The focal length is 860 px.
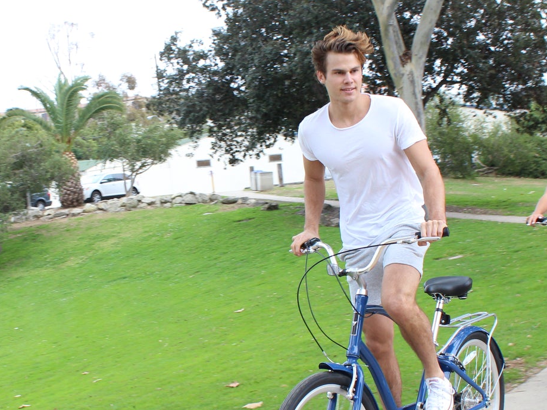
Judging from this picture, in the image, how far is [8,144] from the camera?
94.7ft

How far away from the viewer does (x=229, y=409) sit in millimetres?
7188

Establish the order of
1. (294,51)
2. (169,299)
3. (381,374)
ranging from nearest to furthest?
(381,374) → (169,299) → (294,51)

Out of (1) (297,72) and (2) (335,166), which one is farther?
(1) (297,72)

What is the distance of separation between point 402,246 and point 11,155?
26.5 metres

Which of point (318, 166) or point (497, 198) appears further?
point (497, 198)

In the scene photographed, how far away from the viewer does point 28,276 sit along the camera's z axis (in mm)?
24909

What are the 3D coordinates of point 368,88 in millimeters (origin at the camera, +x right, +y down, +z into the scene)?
(2718, -3385, 25818)

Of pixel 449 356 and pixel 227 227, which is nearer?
pixel 449 356

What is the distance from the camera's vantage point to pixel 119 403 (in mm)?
8670

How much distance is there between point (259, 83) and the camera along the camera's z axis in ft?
81.0

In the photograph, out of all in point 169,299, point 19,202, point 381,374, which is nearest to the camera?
point 381,374

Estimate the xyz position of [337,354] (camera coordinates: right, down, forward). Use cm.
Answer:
(72, 171, 993)

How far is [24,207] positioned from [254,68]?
34.1ft

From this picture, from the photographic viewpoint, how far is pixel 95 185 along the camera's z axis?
1888 inches

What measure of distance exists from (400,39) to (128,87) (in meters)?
52.3

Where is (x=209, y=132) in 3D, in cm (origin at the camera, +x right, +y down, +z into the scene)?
(-211, -238, 2833)

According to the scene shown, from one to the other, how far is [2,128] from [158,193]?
941 inches

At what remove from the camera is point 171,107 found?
1095 inches

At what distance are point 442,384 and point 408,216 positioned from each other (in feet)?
2.74

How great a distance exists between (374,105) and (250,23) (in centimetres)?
2205

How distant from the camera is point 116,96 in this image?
33.5m

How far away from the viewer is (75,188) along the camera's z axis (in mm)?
33493
